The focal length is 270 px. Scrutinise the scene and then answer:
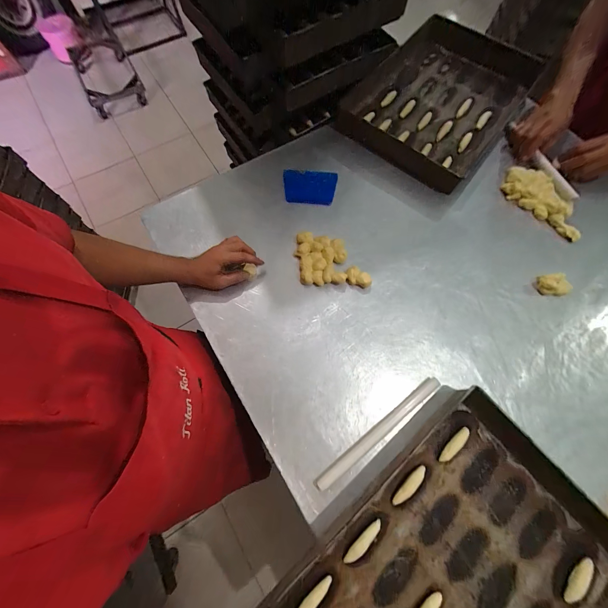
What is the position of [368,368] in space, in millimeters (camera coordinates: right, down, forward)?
(126, 127, 532)

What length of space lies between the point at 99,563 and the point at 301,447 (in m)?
0.317

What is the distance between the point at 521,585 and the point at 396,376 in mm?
357

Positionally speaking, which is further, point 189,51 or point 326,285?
point 189,51

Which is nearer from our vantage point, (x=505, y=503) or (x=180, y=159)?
(x=505, y=503)

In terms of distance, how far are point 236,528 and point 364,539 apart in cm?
92.8

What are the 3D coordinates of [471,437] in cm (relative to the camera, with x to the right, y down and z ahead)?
(30.0, 23.9, 48.8)

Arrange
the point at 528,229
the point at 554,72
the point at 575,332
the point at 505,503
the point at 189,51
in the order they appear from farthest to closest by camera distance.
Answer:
the point at 189,51
the point at 554,72
the point at 528,229
the point at 575,332
the point at 505,503

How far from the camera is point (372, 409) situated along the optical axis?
1.676 ft

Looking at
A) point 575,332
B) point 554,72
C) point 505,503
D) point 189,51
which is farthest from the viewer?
point 189,51

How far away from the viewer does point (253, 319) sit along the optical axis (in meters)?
0.562

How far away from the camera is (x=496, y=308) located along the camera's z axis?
0.574 m

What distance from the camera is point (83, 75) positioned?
145.6cm

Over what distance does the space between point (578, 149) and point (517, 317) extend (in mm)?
423

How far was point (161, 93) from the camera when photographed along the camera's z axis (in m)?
1.553

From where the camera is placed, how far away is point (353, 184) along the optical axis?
64.6 cm

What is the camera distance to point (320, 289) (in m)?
0.581

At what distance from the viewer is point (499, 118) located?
0.693 m

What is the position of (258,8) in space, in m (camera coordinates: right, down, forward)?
(-0.064, -0.410, 0.378)

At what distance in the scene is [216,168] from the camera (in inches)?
64.73

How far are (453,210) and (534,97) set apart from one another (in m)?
0.408

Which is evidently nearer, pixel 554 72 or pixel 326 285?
pixel 326 285

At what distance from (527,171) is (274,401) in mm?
782
